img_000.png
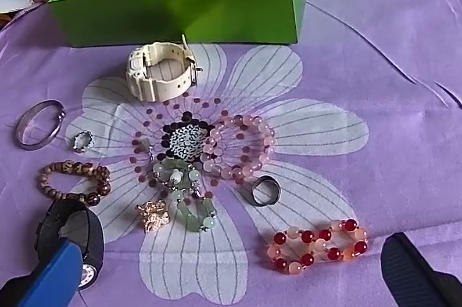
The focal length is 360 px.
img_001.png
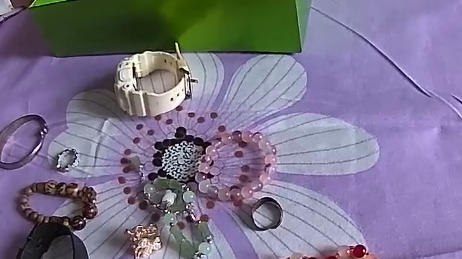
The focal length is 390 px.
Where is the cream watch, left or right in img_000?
left
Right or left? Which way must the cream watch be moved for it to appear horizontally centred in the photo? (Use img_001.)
right
